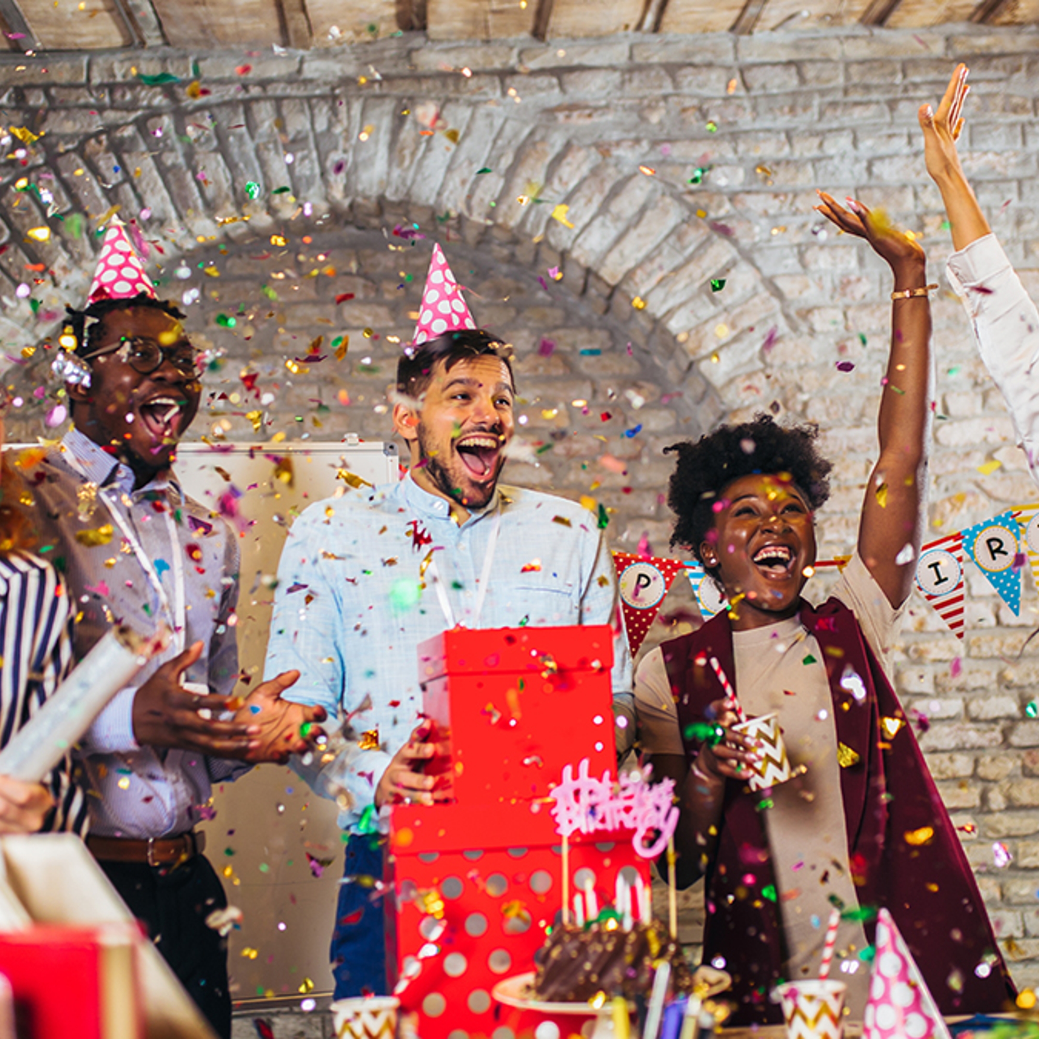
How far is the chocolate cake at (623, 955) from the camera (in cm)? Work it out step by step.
Endpoints: (534, 976), (690, 970)
Actual size ≈ 16.9 cm
Apparent size = √((690 - 534)² + (976 - 970)²) = 156 px
Focal length ≈ 1300 px
Depth = focal length × actual size / apparent size = 1300 × 16.9 / 156 = 140.8 cm
